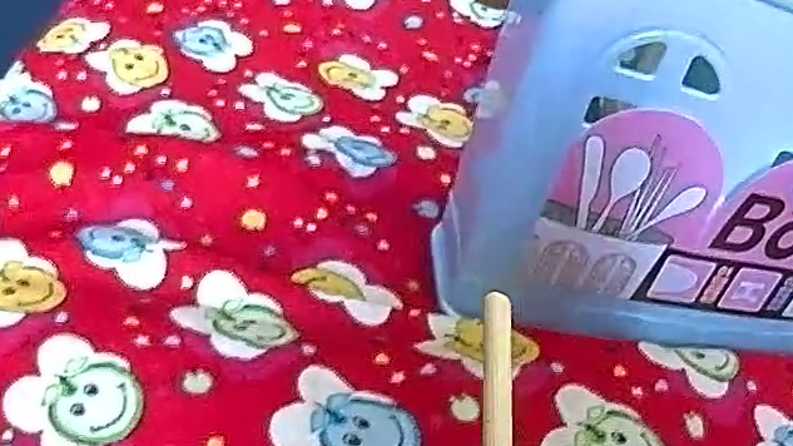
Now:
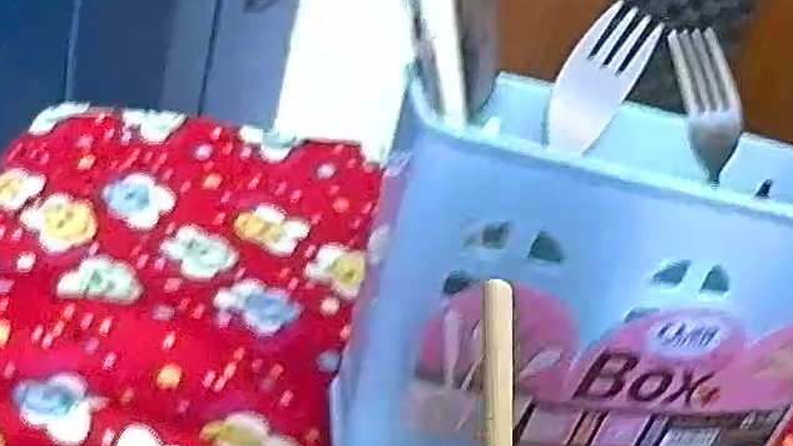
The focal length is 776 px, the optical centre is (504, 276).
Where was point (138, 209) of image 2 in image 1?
[213, 53]
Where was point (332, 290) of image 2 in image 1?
[428, 137]
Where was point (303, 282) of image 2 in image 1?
[396, 128]
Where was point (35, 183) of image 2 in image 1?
[99, 28]
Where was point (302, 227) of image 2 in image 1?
[391, 75]
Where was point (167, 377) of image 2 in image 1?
[251, 220]
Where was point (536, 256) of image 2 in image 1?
[689, 84]
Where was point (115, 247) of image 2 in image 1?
[190, 90]
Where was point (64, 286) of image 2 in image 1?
[134, 126]
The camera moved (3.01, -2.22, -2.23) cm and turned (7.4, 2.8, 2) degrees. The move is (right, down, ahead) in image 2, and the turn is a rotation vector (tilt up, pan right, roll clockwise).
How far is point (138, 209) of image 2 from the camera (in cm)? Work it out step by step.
Same point in image 1: (213, 53)
Lens distortion: too large to triangulate
Depth by eye ≈ 36.3 cm
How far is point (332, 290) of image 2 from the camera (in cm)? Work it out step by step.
Same point in image 1: (428, 137)
Lens distortion: small
Without the rotation = (428, 137) rotated by (-7.4, -2.8, -2) degrees = (388, 241)
Shift in x = 388 − 332 = 56 px
Pixels from centre = 388 − 504 = -116 px
Depth = (focal length × move right − pixels from centre × move ahead) ÷ shift = (776 × 3.01 − (-116) × (-2.23)) ÷ 56 = (2335.76 − 258.68) ÷ 56 = 2077.08 ÷ 56 = 37.1 cm
